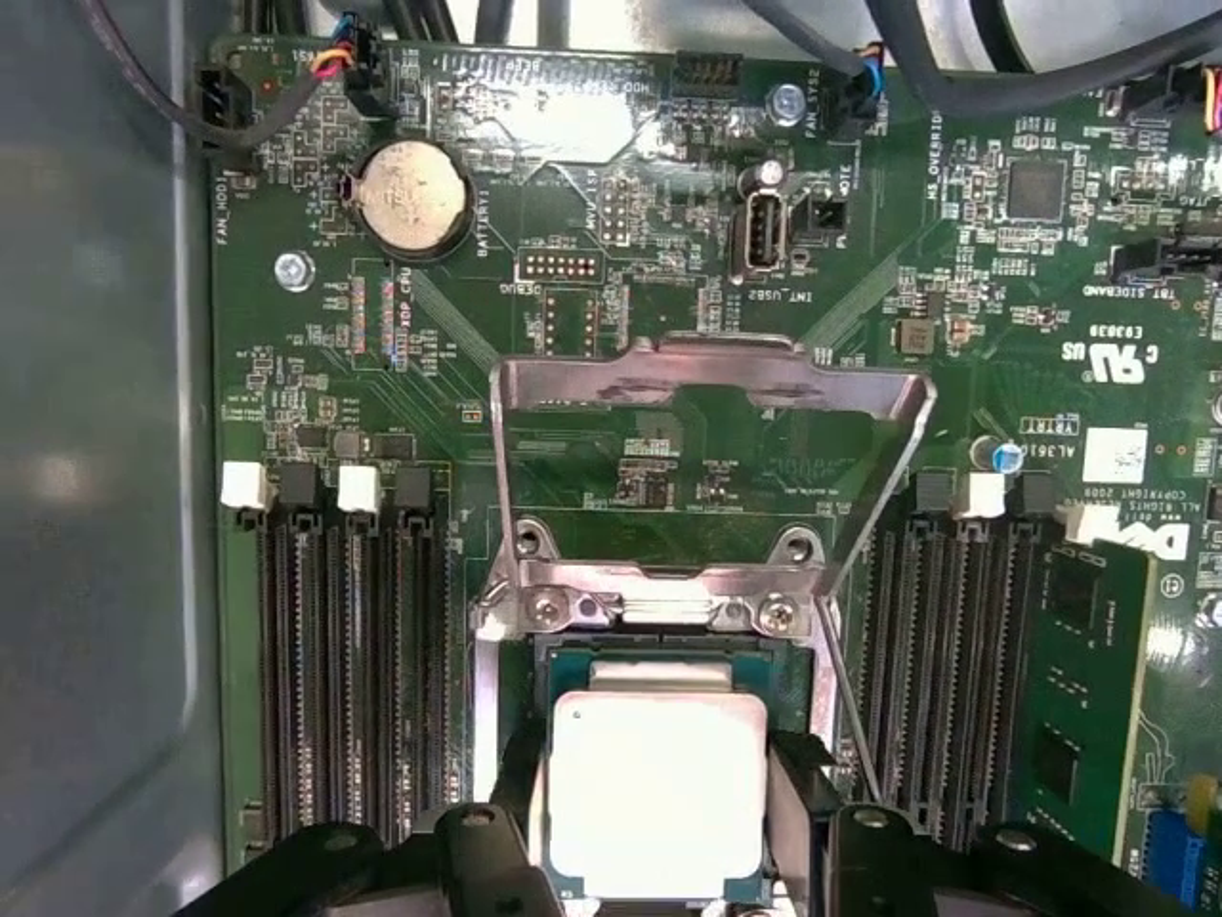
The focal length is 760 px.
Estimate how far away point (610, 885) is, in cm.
15.2
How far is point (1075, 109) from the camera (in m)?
0.150
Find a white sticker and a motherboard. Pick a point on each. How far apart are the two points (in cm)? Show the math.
White sticker: pixel (1114, 459), depth: about 15.8 cm
Motherboard: pixel (732, 214), depth: about 15.0 cm
Offset across the image: about 9.5 cm
Depth offset = 15.8 - 15.0 = 0.8 cm
Straight-line distance = sqrt(offset across the image^2 + depth offset^2) = sqrt(9.5^2 + 0.8^2) = 9.5 cm
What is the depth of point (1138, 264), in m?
0.148
